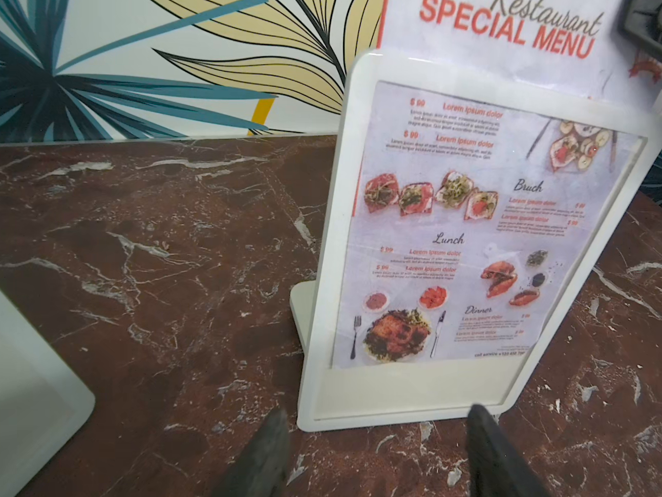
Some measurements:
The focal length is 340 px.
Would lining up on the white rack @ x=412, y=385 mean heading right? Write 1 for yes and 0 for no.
1
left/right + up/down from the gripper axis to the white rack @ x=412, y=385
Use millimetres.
right by 24 mm / down by 107 mm
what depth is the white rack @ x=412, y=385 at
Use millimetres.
231 mm
